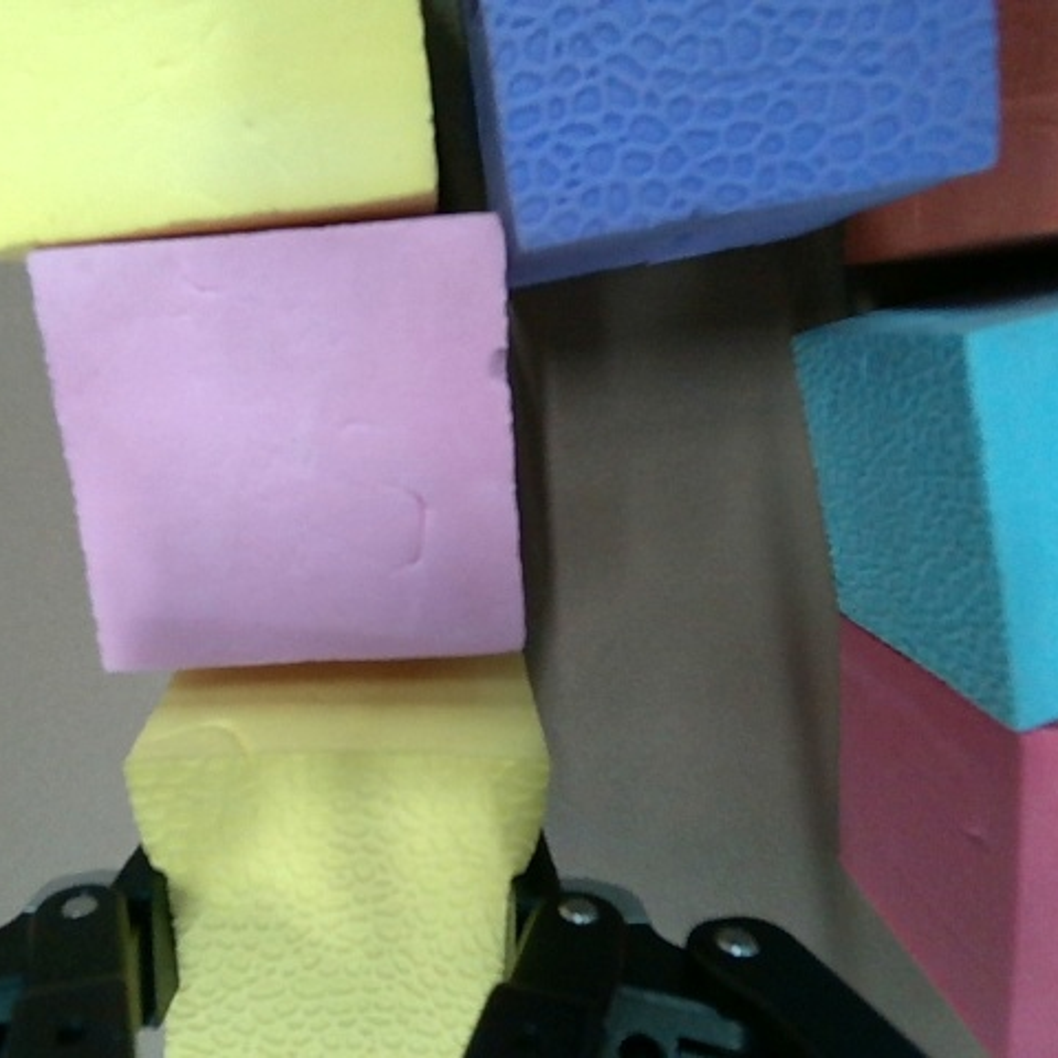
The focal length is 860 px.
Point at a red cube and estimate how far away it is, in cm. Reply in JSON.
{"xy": [992, 862], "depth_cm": 13.3}
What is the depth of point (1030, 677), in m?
0.121
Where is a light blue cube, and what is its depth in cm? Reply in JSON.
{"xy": [975, 508], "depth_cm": 12.0}
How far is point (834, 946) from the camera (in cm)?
19.6
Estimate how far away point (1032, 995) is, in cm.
13.1
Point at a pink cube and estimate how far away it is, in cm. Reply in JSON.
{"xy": [289, 441], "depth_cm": 11.6}
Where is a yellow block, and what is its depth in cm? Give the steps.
Position in the image: (347, 880)
Edges: (164, 873), (532, 853)
Apparent size = sqrt((532 - 164)^2 + (873 - 853)^2) = 369 px
Actual size ≈ 5.3 cm
Depth = focal length * actual size / apparent size = 860 * 5.3 / 369 = 12.4 cm
